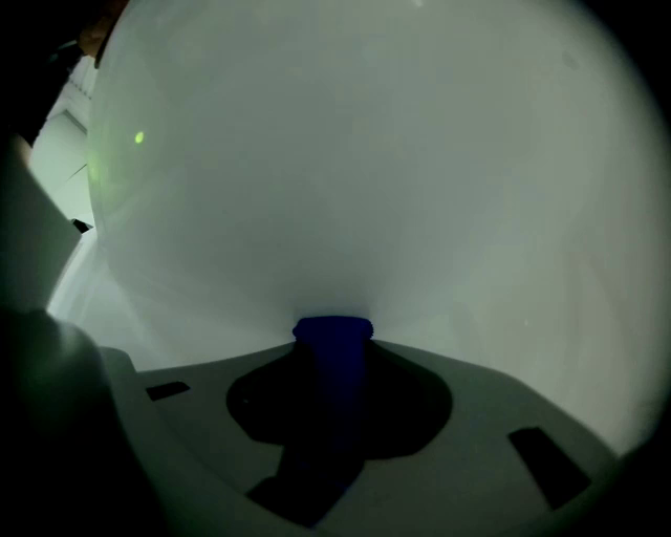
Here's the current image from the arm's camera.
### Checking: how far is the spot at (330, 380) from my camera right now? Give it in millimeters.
87 millimeters

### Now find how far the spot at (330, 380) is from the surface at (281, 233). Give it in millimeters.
94 millimeters

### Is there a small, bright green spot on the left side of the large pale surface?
Yes, there is

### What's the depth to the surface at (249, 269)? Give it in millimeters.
89 millimeters

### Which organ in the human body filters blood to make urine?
The kidneys filter blood to make urine.

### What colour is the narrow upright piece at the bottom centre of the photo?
The narrow upright piece is dark blue.

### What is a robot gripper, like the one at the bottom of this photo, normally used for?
Grasping and holding objects

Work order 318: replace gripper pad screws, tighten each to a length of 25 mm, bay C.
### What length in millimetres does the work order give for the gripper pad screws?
The work order gives a length of 25 mm.

